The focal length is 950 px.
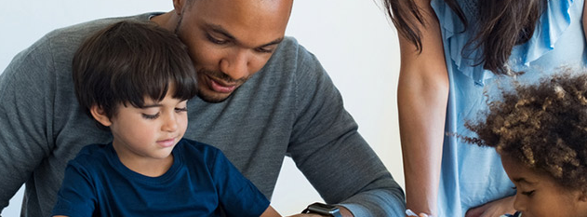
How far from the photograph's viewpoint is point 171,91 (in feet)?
4.61

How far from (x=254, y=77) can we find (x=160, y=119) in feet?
0.90

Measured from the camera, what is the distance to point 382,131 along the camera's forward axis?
139 inches

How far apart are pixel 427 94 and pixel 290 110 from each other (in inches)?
9.5

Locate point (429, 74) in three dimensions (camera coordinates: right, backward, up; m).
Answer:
(0.24, -1.66, 0.06)

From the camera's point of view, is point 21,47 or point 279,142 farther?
point 21,47

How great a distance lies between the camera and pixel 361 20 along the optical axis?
3.38m

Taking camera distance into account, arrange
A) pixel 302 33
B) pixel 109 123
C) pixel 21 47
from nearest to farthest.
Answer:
pixel 109 123, pixel 21 47, pixel 302 33

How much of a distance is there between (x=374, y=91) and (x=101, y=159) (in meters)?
2.14

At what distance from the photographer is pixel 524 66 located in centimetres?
160

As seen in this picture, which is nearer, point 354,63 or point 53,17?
point 53,17

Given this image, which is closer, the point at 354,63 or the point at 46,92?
the point at 46,92

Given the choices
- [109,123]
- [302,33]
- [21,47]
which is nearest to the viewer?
[109,123]

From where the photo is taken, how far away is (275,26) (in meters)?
1.46

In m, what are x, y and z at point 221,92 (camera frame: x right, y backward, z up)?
(-0.12, -1.55, 0.03)

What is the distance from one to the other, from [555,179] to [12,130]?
828 mm

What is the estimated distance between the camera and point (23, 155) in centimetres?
151

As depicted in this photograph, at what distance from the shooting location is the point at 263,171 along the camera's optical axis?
1652 mm

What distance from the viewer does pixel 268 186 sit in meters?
1.67

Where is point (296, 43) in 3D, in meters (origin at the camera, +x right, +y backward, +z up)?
(0.01, -1.70, 0.12)

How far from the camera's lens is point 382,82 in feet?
11.5

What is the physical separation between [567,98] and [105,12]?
163 centimetres

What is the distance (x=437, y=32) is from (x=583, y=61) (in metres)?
0.25
